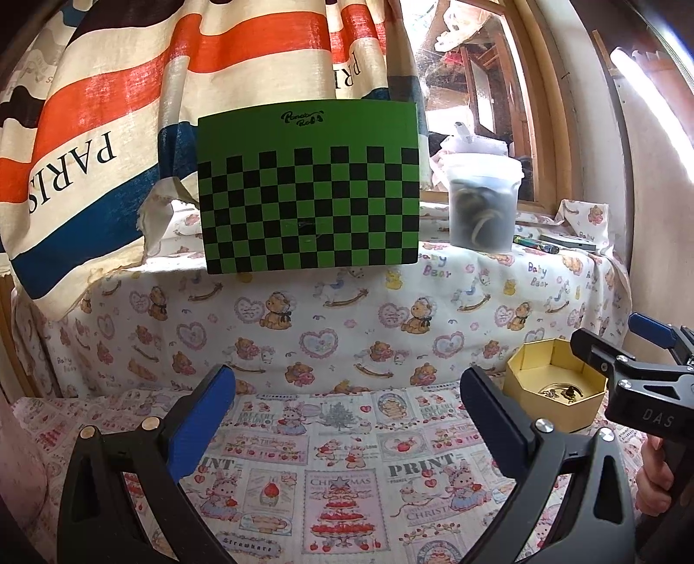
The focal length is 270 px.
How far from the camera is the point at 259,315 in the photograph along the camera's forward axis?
232 mm

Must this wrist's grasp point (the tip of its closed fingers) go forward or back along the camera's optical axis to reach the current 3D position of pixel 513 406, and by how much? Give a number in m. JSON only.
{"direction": "back", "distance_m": 0.060}

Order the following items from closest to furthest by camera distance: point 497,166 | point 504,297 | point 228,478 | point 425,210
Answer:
point 228,478
point 497,166
point 504,297
point 425,210

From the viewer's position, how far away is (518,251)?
259mm

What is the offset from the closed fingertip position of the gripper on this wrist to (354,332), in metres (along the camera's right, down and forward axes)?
(0.009, 0.005, 0.116)

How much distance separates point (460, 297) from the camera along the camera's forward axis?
24.2 cm

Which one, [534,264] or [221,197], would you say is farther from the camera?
[534,264]

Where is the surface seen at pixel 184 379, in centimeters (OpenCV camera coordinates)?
(-18.0, 10.1, 24.9)

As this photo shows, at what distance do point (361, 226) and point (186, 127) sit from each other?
21.5cm

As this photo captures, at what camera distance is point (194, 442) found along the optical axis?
0.065 metres

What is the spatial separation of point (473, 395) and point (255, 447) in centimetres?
18.1

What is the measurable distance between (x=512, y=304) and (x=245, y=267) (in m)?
0.267

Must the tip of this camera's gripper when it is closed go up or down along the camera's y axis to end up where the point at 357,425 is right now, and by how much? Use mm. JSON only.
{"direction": "down", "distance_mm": 87}

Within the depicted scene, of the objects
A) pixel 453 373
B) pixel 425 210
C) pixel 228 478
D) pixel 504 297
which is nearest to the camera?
pixel 228 478

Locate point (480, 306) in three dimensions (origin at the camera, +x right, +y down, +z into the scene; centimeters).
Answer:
(13.8, 1.7, 24.8)

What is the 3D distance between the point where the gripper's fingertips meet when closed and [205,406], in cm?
7.2

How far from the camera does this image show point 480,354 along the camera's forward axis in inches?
10.43

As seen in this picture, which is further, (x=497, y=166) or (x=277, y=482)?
(x=497, y=166)

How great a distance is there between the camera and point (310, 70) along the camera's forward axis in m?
0.233

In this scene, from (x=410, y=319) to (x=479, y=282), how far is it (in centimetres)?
7.9

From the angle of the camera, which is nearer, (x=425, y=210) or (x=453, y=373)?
(x=453, y=373)

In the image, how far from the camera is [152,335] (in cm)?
23.2

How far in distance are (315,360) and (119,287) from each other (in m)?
0.231

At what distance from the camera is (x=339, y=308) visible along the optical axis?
237 mm

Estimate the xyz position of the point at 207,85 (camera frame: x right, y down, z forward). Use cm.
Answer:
(-16.6, -24.6, 21.8)

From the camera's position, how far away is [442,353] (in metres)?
0.258

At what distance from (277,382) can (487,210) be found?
27.7 cm
